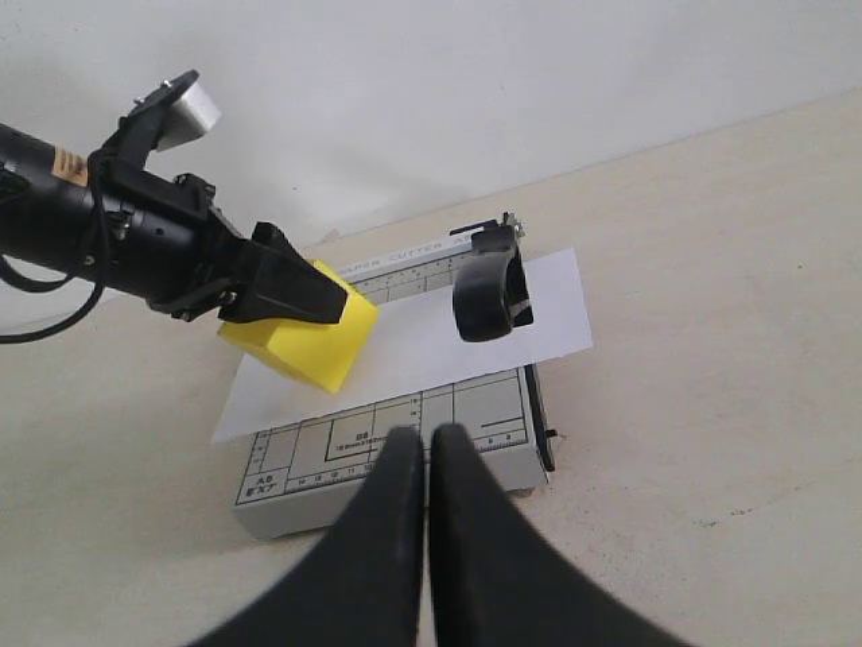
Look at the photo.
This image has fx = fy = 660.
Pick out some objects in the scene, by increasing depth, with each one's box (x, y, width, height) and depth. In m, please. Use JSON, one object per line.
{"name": "black curved plastic part", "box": [453, 225, 80, 117], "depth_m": 0.218}
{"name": "white paper sheet", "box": [213, 249, 380, 193], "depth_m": 0.442}

